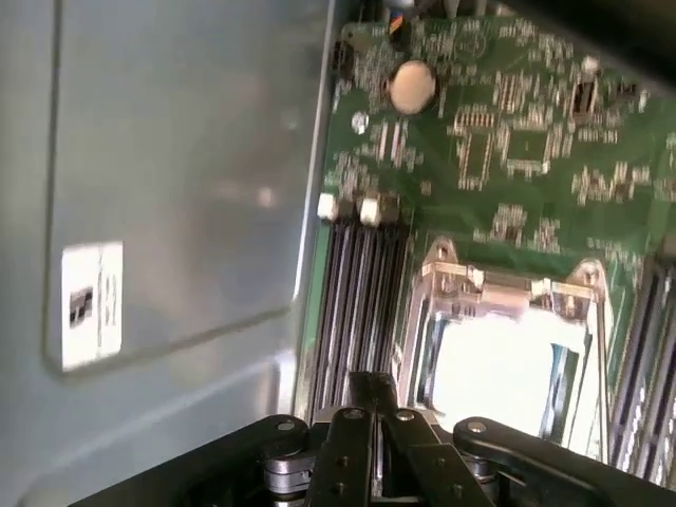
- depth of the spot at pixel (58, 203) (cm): 9.6
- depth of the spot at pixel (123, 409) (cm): 12.3
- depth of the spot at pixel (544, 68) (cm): 15.7
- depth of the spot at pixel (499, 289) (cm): 16.4
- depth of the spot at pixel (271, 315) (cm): 18.7
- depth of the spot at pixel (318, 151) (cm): 19.6
